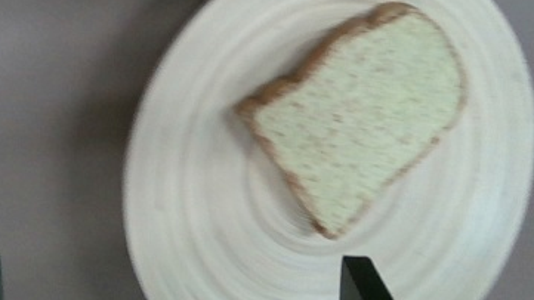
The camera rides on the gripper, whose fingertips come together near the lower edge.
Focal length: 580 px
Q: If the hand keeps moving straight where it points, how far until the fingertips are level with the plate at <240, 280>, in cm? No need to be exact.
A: 20
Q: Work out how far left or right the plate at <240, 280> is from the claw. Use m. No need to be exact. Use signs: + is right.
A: 0.03
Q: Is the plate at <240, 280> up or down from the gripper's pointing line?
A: down
